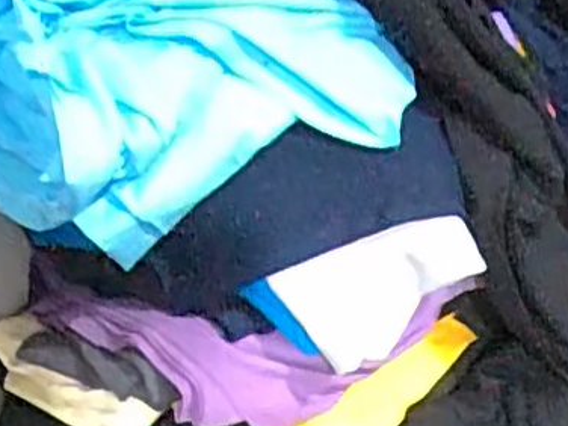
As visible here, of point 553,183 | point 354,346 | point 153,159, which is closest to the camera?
point 153,159

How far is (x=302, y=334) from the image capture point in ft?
2.123

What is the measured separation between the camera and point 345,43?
69.6 cm

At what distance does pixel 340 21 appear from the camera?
69.0 cm

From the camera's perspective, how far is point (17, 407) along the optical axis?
0.735 m

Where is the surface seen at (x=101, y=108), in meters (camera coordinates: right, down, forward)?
(-0.107, -0.061, 0.568)

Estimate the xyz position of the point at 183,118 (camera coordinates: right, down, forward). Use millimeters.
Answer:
(-66, -62, 633)

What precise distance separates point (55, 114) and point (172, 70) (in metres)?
0.080

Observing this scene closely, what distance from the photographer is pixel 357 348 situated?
2.203 ft

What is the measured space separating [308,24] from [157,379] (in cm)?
27.2

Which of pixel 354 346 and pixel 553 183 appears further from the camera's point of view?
pixel 553 183

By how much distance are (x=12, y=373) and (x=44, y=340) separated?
38 mm

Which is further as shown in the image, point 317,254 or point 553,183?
point 553,183

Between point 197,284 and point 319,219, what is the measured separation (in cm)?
9.6

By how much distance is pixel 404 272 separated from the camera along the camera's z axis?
0.637 metres

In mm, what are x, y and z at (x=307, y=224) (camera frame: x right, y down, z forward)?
(16, 8, 647)

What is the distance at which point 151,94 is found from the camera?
24.33 inches

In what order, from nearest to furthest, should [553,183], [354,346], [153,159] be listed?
[153,159] < [354,346] < [553,183]

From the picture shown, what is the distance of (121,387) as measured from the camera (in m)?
0.641

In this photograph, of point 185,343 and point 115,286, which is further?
point 115,286

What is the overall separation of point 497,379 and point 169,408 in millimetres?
304

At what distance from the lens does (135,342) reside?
63.7 cm

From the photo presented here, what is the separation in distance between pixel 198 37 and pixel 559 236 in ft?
1.404
